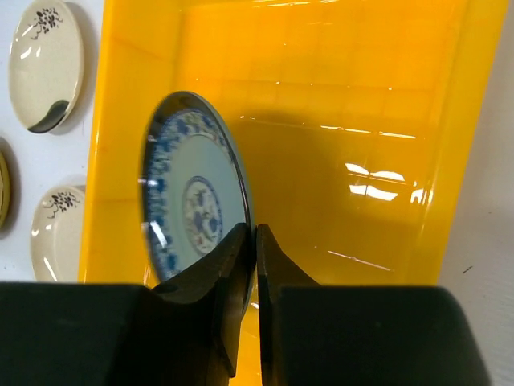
| side shift to align with the cream plate at <46, 50> | 0.254 m left |
| distance from fingertips to the blue-patterned plate at <195, 188> | 0.064 m |
| the yellow plastic bin at <348, 100> left/right of gripper | Right |
| distance from camera to the yellow plastic bin at <348, 100> | 0.205 m |
